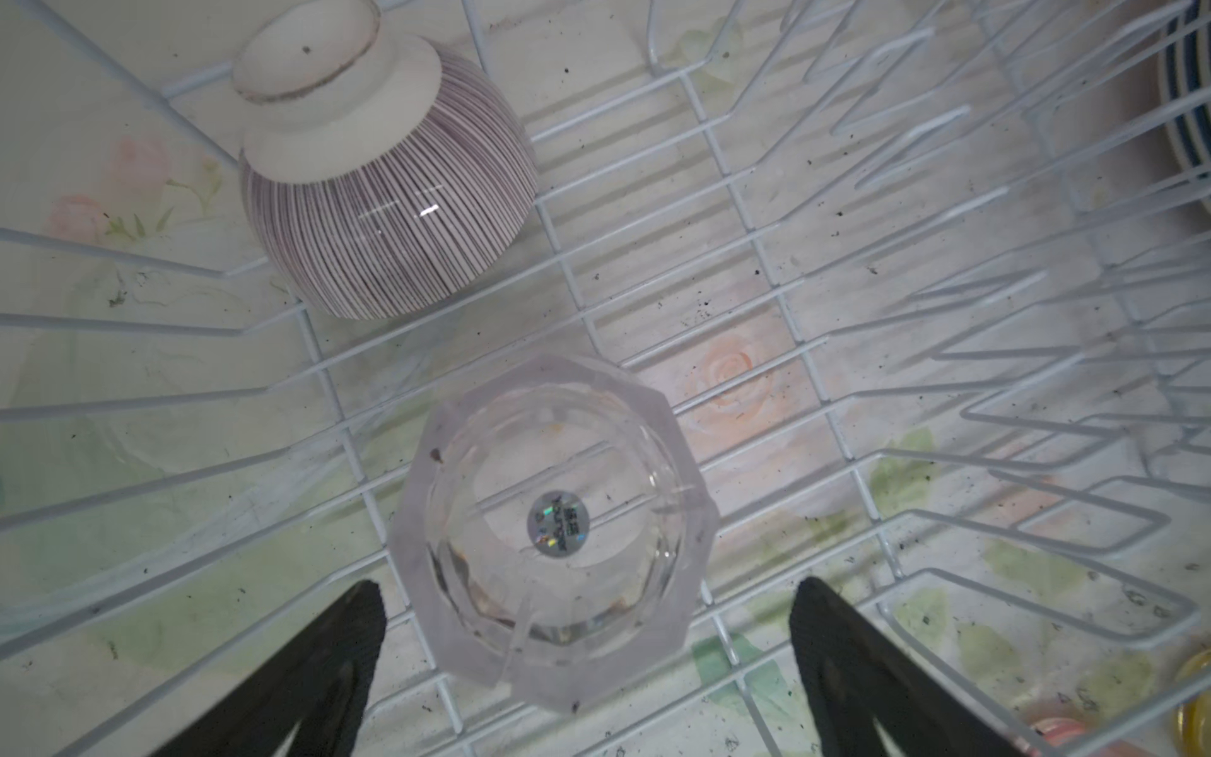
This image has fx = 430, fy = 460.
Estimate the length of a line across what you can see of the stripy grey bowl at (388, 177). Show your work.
Actual size ≈ 9.2 cm
Edges: (252, 225), (487, 80)
Size in the image = √((487 - 252)² + (225 - 80)²) = 276 px
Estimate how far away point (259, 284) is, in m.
0.20
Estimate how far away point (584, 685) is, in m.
0.08
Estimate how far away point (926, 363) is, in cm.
20.9
